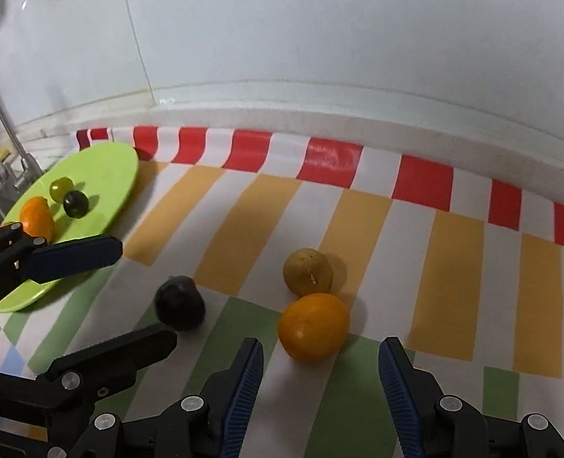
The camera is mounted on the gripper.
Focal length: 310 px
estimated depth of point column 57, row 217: 25.7 centimeters
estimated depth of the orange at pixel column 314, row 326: 12.8 centimeters
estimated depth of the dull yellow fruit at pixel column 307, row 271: 15.2 centimeters
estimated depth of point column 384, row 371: 9.9 centimeters
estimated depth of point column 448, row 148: 19.9 centimeters
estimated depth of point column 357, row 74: 20.6 centimeters
